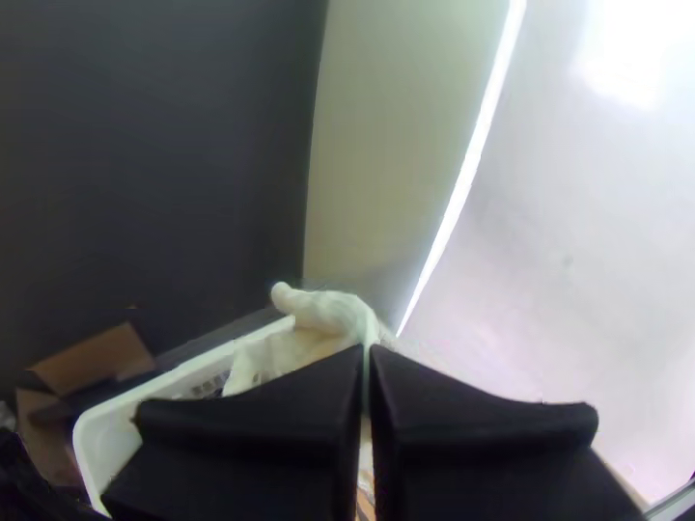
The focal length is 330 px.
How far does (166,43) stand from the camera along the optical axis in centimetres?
57.9

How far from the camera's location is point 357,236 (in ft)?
3.302

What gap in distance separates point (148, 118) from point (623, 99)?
0.963m

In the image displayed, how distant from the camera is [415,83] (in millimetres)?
648

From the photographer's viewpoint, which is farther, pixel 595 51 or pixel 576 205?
pixel 576 205

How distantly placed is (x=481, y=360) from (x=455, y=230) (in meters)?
0.318

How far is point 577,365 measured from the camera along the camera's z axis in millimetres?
514

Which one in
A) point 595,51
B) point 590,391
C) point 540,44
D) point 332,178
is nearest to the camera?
point 595,51

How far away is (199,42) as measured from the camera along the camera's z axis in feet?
2.068

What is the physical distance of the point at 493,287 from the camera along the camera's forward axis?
2.121 feet

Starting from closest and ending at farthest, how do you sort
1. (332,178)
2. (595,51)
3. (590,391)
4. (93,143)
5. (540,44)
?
(595,51) < (540,44) < (590,391) < (93,143) < (332,178)

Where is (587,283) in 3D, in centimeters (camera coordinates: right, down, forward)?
(41.5, 3.8, 46.9)

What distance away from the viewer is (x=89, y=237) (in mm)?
684

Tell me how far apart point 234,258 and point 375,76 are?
729 mm

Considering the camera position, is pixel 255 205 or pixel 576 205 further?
pixel 255 205

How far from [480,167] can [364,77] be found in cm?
40.4

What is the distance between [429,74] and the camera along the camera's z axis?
0.610m

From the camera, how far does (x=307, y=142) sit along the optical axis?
1.033 metres

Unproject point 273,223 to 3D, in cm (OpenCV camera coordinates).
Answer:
(-25.6, -12.9, 113.3)

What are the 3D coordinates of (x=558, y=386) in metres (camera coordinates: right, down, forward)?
(0.437, 0.263, 0.558)

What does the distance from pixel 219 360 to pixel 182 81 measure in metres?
0.659

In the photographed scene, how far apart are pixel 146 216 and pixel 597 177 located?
102.0 centimetres

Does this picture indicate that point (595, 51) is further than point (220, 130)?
No
